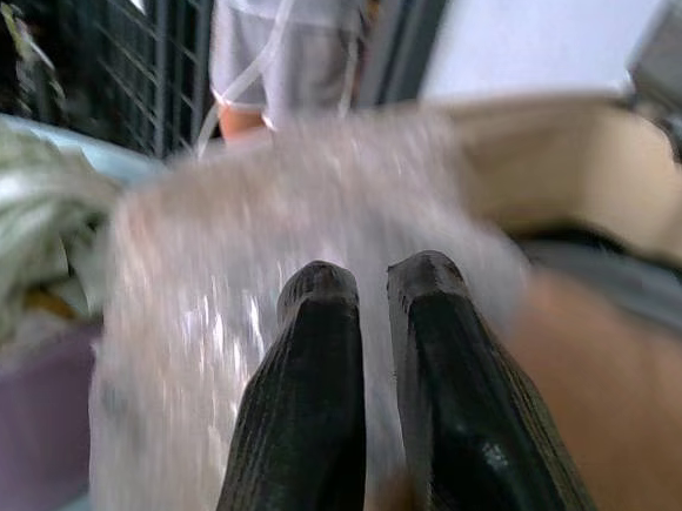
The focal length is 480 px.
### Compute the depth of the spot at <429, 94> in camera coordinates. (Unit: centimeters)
Approximately 79.8 centimeters.

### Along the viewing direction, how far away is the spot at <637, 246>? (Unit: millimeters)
The camera is 394 millimeters from the spot at <637, 246>.

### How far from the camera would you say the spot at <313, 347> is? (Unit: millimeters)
67 millimeters.

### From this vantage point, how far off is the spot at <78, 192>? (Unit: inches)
Looks like 15.4 inches.

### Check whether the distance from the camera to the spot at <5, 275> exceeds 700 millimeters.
Nope

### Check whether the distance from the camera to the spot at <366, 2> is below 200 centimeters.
Yep

